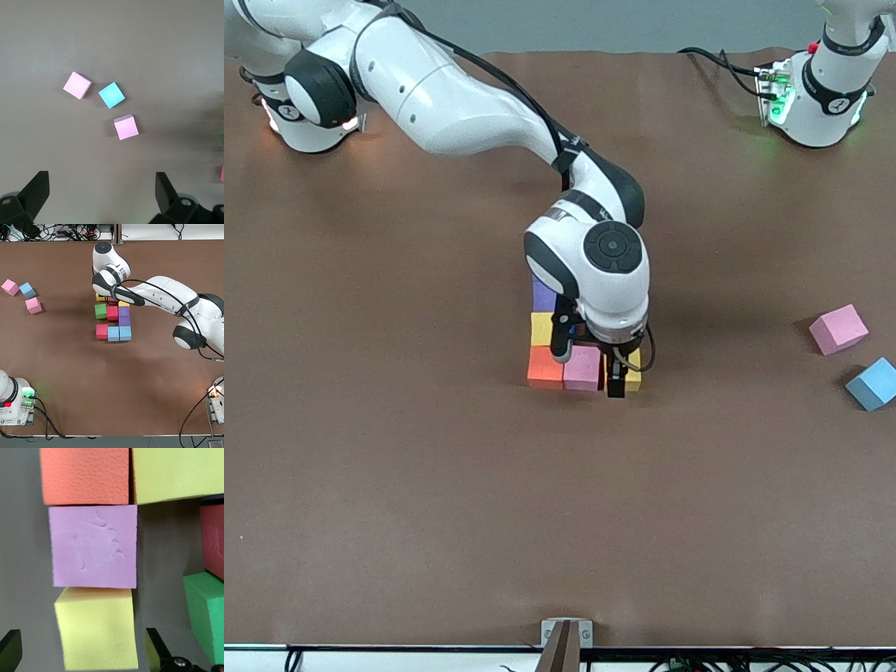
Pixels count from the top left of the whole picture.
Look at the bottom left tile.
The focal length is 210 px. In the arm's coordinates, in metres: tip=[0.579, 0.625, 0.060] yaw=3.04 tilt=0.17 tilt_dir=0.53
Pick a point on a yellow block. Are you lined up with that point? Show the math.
Yellow block: at (96, 627)
Spot straight below the gripper: (83, 632)
Offset right in the picture ≈ 0.011 m
Offset up in the picture ≈ 0.005 m
Picture right, in the arm's axes = (cos(yaw), sin(yaw)) = (cos(3.04), sin(3.04)) = (-0.995, 0.101)
Picture up, in the arm's axes = (-sin(yaw), cos(yaw)) = (-0.101, -0.995)
Move = offset right × picture right + offset up × picture up = 0.011 × (-0.995, 0.101) + 0.005 × (-0.101, -0.995) = (-0.011, -0.004) m
Target = tip + move = (0.579, 0.625) + (-0.011, -0.004) = (0.568, 0.621) m
Distance to move = √((-0.011)² + (-0.004)²) = 0.012 m
Lined up (within 0.02 m)? 0.012 < 0.02, so yes
